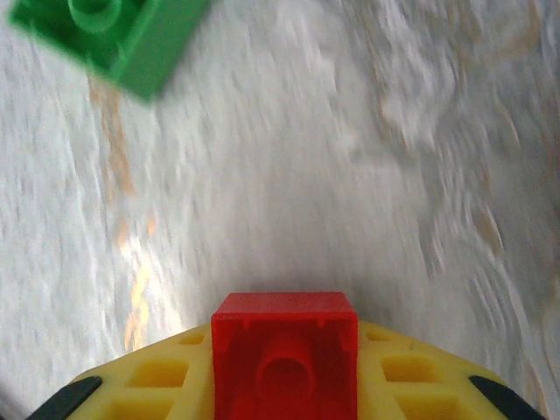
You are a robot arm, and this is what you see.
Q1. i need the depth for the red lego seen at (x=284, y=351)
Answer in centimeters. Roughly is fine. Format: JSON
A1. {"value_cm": 6}

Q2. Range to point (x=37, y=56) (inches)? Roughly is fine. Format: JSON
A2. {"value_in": 4}

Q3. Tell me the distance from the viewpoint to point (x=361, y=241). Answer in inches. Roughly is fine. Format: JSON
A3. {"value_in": 4}

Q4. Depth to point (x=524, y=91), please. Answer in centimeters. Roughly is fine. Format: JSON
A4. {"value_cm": 9}

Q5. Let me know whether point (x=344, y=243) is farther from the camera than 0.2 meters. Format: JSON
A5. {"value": false}

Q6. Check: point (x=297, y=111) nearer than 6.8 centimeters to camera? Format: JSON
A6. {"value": false}

